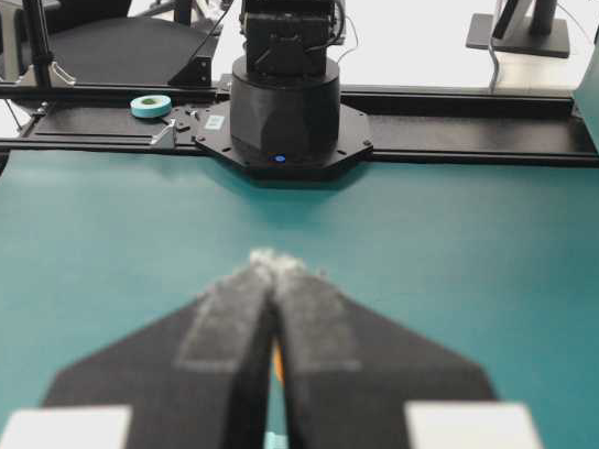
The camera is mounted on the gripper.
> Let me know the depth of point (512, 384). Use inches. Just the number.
17.2
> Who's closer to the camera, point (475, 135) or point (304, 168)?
point (304, 168)
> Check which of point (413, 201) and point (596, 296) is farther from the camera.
point (413, 201)
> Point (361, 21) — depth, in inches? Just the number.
40.2
